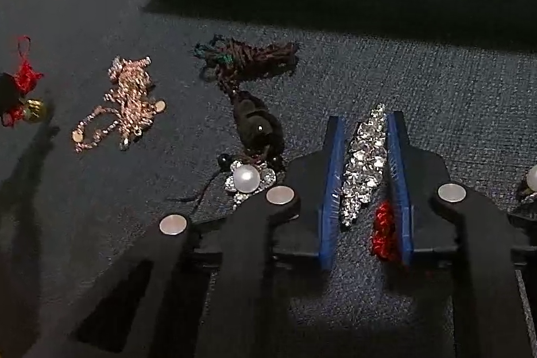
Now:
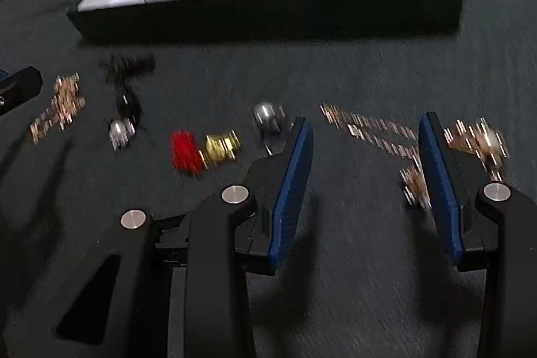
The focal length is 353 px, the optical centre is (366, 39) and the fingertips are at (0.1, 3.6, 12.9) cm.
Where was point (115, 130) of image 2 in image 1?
[240, 177]
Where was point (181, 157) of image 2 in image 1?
[380, 243]
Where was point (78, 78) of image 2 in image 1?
[149, 65]
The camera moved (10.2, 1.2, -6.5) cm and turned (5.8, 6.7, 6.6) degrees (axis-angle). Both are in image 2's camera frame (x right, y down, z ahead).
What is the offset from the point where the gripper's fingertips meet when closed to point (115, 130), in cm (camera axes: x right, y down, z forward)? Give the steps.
Match in image 1: (240, 177)
Lens distortion: too large to triangulate
Estimated depth ~ 17.3 cm
Right of the camera ~ -15.6 cm
Down from the camera ~ 5.6 cm
From the fingertips = (right, down, depth) - fingertips = (-15.6, 5.6, 17.3) - (0.1, 3.6, 12.9) = (-15.7, 2.0, 4.4) cm
Between the fingers? no
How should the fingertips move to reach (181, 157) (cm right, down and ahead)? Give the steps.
Match in image 1: (380, 243)
Lens distortion: too large to triangulate
Estimated depth ~ 15.9 cm
Right of the camera ~ -9.6 cm
Down from the camera ~ 6.1 cm
From the fingertips = (right, down, depth) - fingertips = (-9.6, 6.1, 15.9) - (0.1, 3.6, 12.9) = (-9.7, 2.5, 3.0) cm
Between the fingers? no
